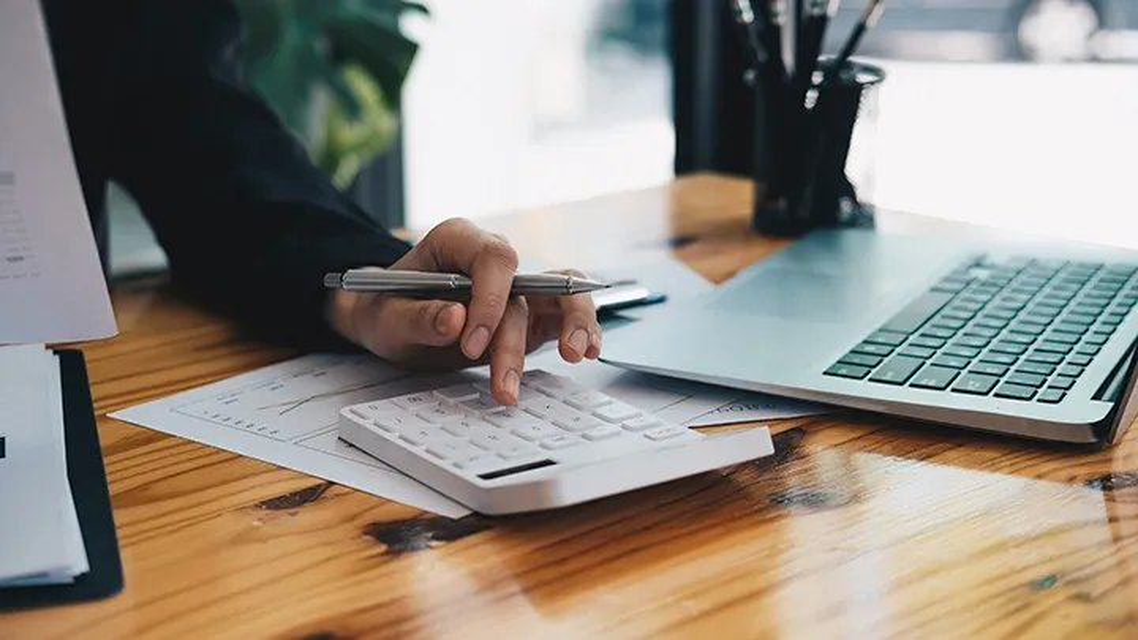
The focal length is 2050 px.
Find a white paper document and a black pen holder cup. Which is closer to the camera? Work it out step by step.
White paper document: pixel (339, 383), depth ≈ 91.5 cm
Black pen holder cup: pixel (816, 152), depth ≈ 121.8 cm
Compare the depths: 91.5 < 121.8
Answer: white paper document
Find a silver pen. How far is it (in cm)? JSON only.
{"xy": [454, 285], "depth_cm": 88.4}
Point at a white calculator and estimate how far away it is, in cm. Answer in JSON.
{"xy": [536, 443], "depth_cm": 78.4}
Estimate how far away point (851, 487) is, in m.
0.79
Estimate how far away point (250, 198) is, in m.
1.06
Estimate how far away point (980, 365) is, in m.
0.89
